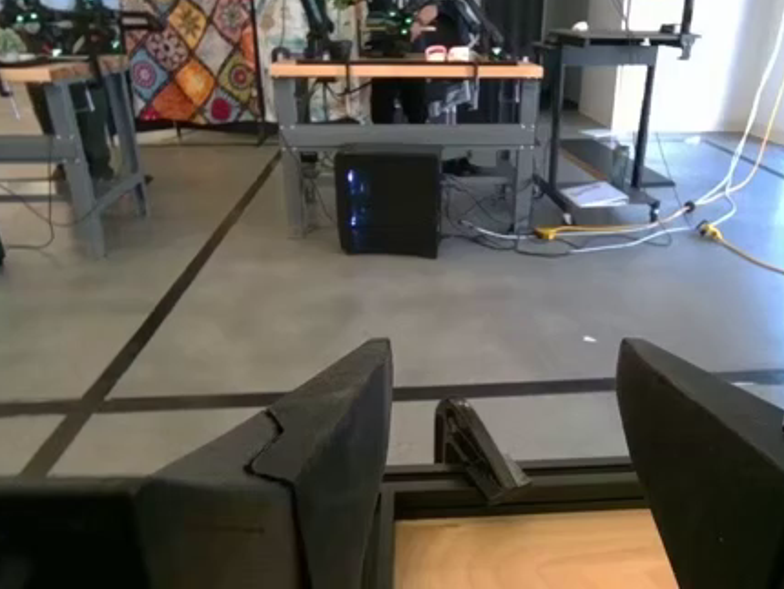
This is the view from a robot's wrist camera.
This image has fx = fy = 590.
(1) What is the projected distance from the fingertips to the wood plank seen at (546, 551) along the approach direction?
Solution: about 5.0 inches
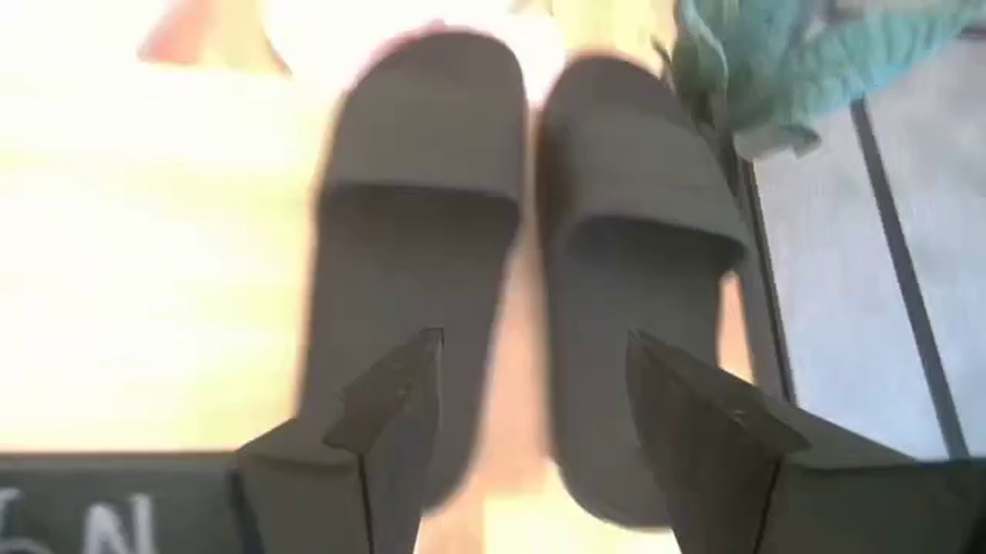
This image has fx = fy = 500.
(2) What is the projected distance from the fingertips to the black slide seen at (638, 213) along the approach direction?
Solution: about 4.3 inches
